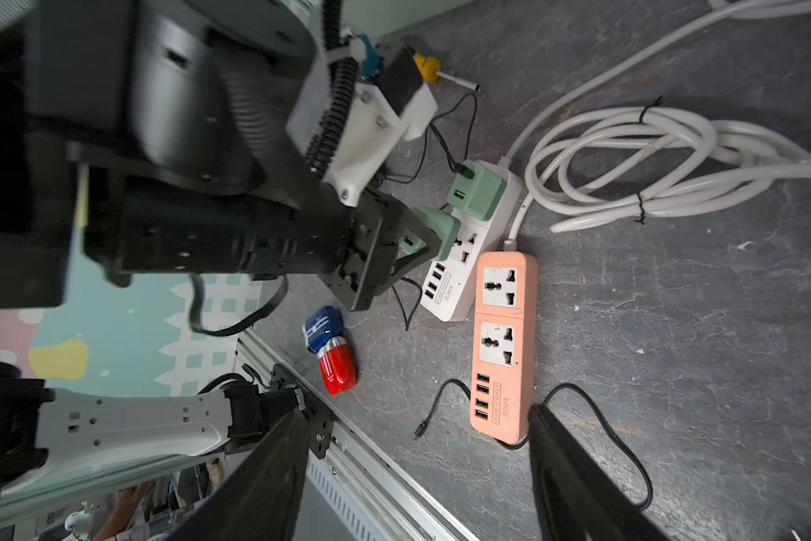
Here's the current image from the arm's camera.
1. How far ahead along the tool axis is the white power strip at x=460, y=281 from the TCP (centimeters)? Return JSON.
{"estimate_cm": 21.5}
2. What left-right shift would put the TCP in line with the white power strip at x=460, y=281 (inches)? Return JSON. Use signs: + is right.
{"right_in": 1.9}
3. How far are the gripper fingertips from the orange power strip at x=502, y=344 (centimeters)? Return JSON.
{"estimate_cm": 20.5}
